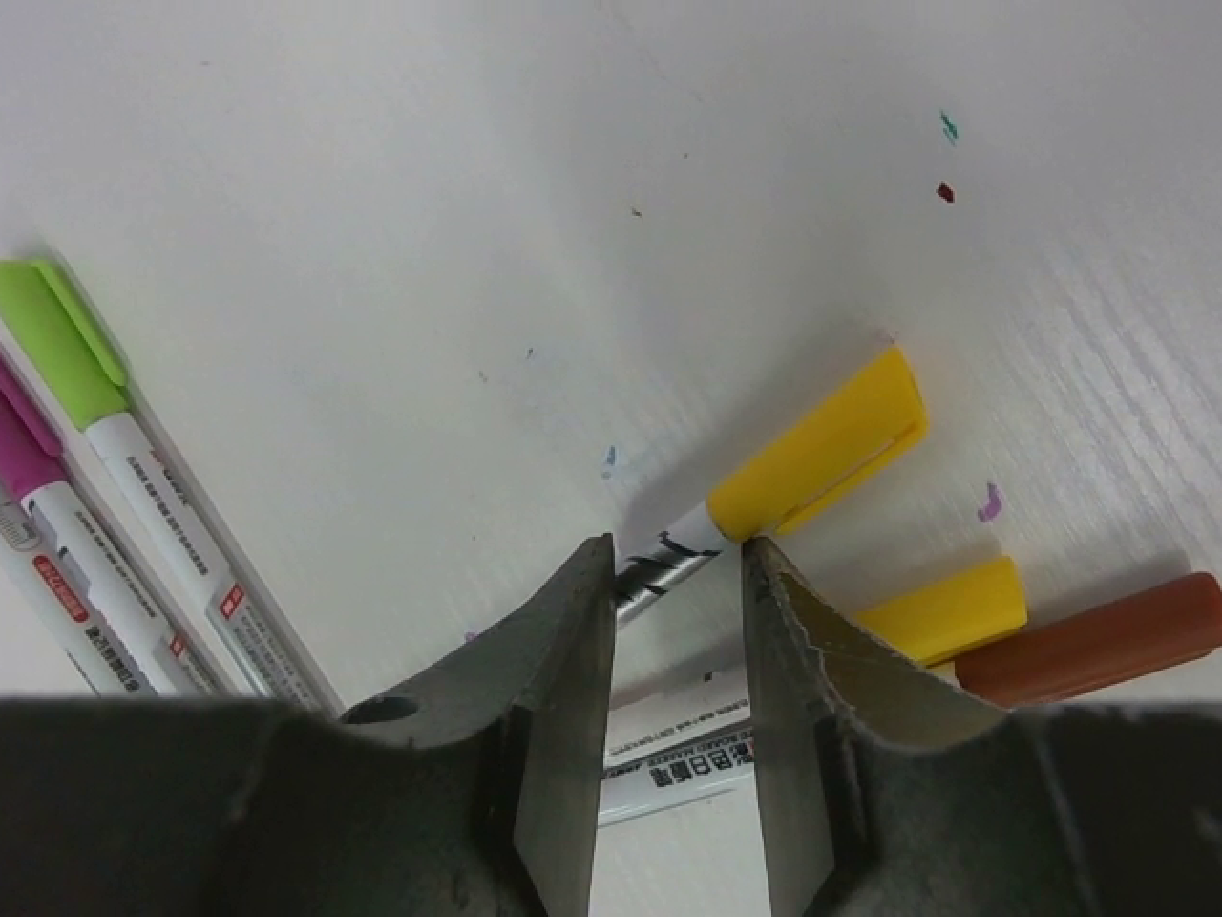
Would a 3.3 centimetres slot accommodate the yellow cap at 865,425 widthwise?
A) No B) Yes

B

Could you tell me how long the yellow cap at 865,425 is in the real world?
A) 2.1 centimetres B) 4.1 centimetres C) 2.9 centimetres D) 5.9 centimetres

B

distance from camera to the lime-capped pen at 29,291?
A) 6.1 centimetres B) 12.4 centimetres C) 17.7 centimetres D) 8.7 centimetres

C

